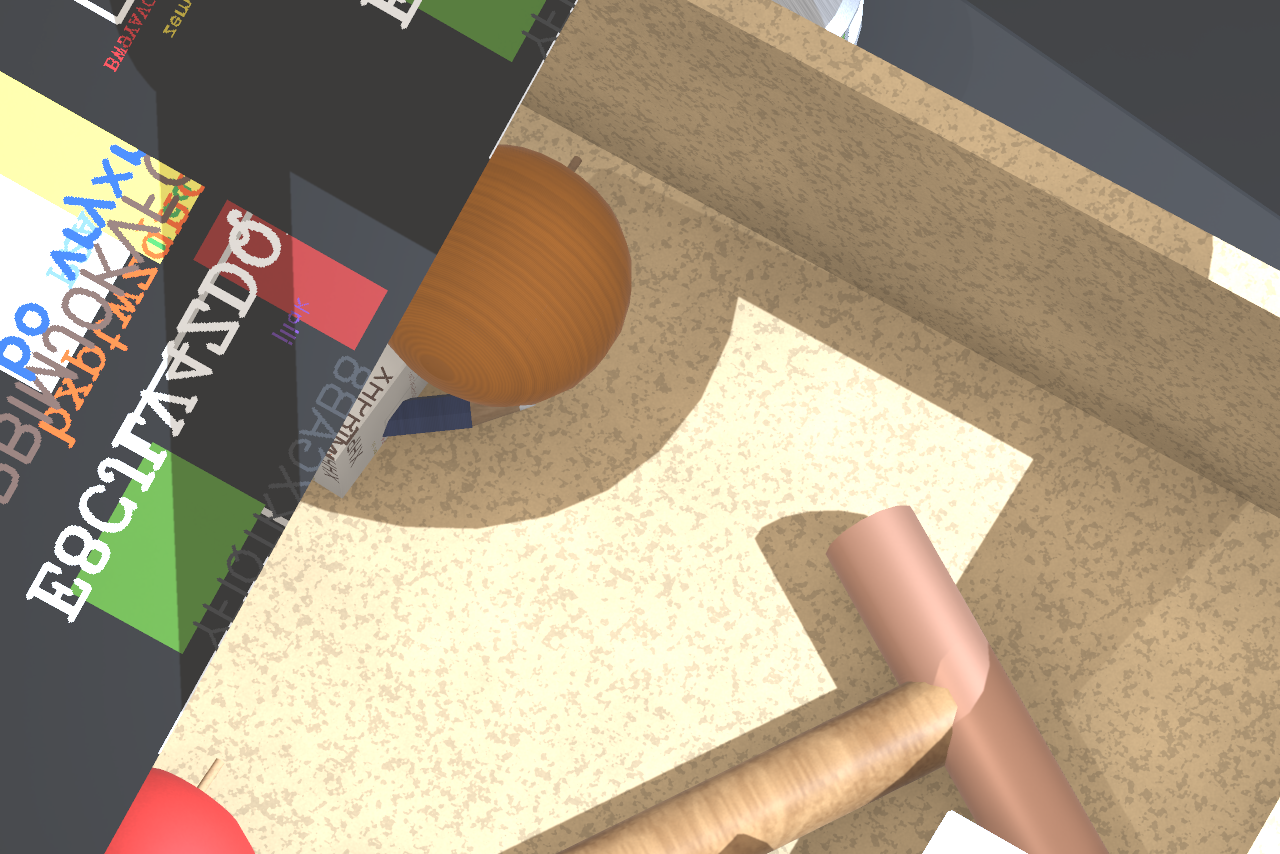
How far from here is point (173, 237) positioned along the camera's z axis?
103.0 cm

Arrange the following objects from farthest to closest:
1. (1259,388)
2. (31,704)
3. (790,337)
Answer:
(790,337) → (1259,388) → (31,704)

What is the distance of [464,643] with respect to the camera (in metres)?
1.163

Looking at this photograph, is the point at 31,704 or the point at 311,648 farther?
the point at 311,648

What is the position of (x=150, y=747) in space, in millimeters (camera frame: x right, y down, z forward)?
(-117, 77, 1021)

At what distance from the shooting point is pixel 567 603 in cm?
116.7

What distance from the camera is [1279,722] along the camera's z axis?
1152 mm

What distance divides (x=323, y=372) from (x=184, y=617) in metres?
0.068

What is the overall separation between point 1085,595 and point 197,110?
0.957 ft

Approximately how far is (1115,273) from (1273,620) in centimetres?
12.2

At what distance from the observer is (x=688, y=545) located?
1173 mm

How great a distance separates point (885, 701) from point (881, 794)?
0.081 feet

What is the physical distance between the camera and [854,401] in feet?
3.900

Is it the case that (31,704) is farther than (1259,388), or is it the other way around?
(1259,388)

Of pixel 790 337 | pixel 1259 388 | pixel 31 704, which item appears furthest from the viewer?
pixel 790 337

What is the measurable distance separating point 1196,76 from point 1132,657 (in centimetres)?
110.2

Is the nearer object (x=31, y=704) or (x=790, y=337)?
(x=31, y=704)

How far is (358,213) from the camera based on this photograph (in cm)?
103.8

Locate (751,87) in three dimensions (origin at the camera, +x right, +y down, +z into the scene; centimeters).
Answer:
(2.9, -9.0, 112.8)

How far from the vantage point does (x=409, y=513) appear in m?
1.177

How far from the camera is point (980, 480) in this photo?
1.179m

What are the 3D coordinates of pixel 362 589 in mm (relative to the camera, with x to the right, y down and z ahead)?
(-76, 44, 1169)

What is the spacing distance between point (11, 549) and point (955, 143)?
0.857 feet
